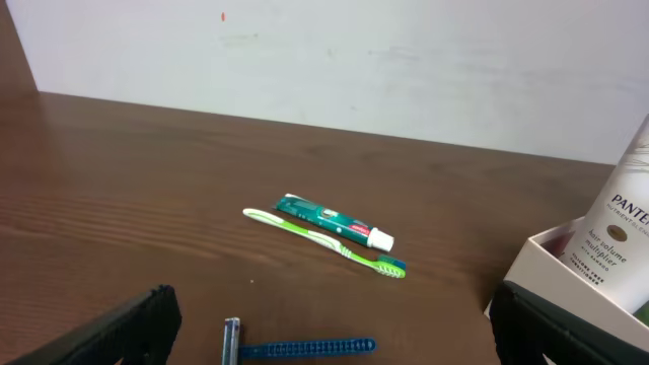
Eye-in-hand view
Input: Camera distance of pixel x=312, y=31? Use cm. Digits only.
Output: 53.3
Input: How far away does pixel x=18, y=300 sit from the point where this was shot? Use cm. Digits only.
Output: 25.6
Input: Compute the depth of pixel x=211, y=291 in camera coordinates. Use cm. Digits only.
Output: 28.5
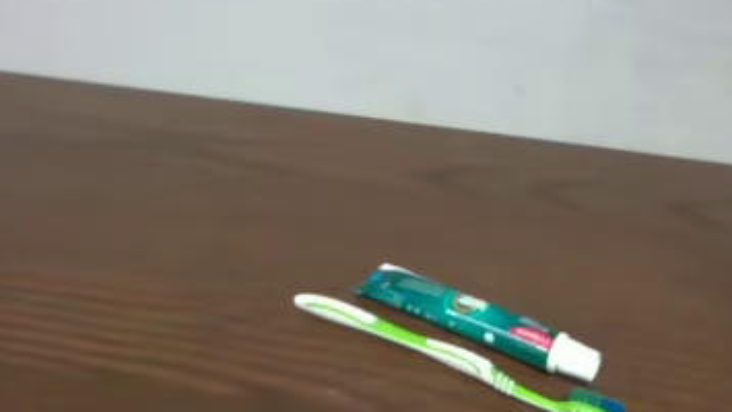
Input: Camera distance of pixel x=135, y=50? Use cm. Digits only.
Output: 64.4
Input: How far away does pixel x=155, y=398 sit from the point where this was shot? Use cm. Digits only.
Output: 32.3
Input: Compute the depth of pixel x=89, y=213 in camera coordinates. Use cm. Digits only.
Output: 46.4
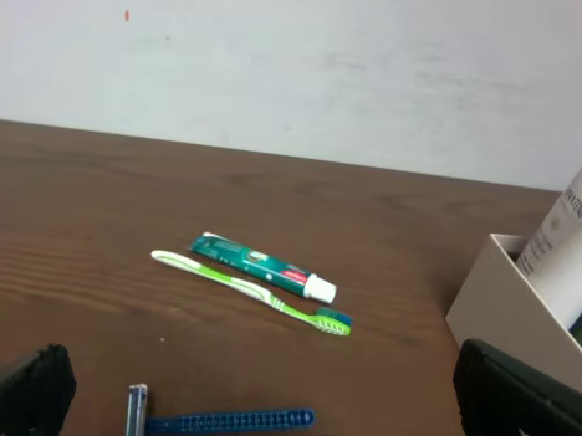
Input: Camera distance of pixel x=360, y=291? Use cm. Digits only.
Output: 37.9
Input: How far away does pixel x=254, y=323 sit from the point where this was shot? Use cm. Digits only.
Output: 32.2
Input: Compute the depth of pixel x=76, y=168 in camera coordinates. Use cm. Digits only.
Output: 48.8
